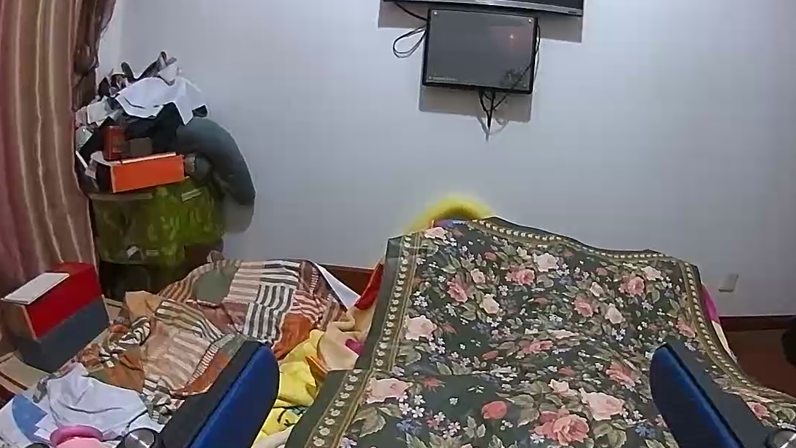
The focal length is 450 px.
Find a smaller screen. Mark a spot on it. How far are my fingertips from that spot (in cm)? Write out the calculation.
Where the fingertips would meet: pixel (464, 336), depth ≈ 13.1 cm
Smaller screen: pixel (480, 48), depth ≈ 152.1 cm
Forward = object depth - fingertip depth = 152.1 - 13.1 = 139.0 cm
Right of the fingertips ≈ 5.4 cm
Down from the fingertips ≈ -64.7 cm
Total distance = √(forward² + right² + down²) = √(139.0² + 5.4² + (-64.7)²) = 153.4 cm
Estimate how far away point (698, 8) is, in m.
1.51
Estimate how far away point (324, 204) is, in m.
1.76
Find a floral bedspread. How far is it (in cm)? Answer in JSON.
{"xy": [535, 333], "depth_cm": 77.2}
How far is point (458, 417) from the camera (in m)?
0.47
